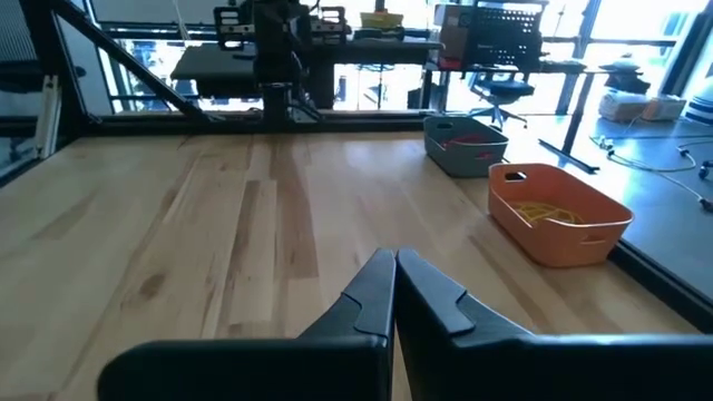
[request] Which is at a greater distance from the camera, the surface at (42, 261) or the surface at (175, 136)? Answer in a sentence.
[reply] That would be the surface at (175, 136).
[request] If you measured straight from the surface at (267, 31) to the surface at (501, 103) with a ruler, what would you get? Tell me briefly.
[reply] roughly 3389 mm
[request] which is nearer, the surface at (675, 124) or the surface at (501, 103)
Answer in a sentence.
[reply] The surface at (501, 103) is nearer the lens.
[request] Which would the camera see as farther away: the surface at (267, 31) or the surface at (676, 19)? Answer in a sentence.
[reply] It would be the surface at (676, 19).
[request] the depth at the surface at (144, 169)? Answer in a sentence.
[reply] That's 547 mm.
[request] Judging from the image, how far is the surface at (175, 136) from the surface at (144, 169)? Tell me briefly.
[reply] About 162 mm.
